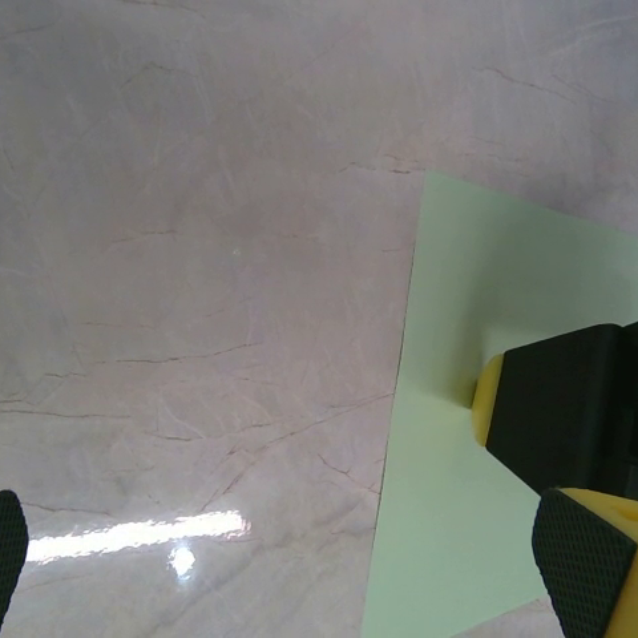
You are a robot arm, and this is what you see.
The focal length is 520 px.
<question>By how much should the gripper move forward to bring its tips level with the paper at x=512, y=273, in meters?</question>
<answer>around 0.144 m</answer>
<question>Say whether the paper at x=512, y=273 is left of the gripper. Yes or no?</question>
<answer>no</answer>
